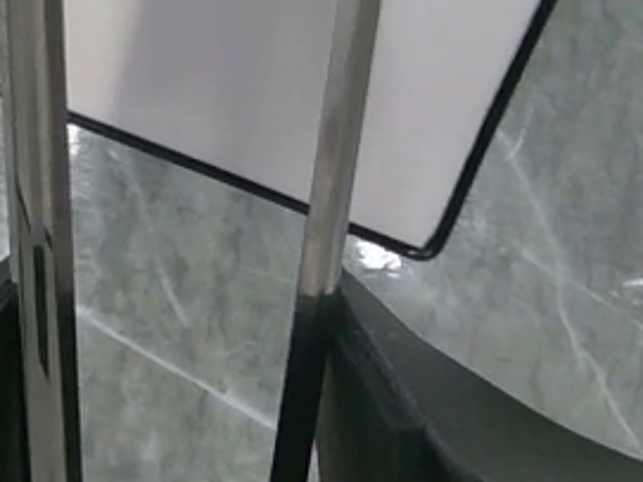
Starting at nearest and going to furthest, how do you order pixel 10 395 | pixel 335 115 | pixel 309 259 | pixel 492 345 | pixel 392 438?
pixel 392 438 < pixel 10 395 < pixel 335 115 < pixel 309 259 < pixel 492 345

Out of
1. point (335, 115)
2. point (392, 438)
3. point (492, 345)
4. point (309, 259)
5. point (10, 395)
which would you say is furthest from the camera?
point (492, 345)

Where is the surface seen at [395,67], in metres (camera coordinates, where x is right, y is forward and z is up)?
(0.013, 0.170, 0.032)

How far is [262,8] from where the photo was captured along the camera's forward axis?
16.6cm

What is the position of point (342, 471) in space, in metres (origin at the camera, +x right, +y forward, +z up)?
(0.002, 0.111, -0.026)

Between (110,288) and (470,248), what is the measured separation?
82mm

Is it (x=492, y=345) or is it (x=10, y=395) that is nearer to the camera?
(x=10, y=395)

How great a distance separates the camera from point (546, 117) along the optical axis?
0.199m

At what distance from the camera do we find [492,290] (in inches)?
8.58

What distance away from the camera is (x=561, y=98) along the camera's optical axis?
19.8 cm

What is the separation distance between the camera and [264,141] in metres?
0.174

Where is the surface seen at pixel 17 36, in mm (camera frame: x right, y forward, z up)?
(-56, 165, 38)

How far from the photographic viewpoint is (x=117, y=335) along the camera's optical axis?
218 mm

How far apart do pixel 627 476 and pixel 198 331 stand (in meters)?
0.153

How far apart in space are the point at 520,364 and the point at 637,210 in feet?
0.148

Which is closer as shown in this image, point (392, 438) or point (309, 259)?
point (392, 438)

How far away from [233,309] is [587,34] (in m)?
0.097

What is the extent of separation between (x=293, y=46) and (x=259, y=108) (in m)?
0.013

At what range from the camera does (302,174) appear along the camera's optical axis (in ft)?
0.575

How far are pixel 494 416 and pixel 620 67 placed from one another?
12.7 centimetres

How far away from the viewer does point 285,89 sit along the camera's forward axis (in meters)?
0.171

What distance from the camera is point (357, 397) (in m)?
0.100

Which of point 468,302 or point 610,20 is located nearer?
point 610,20
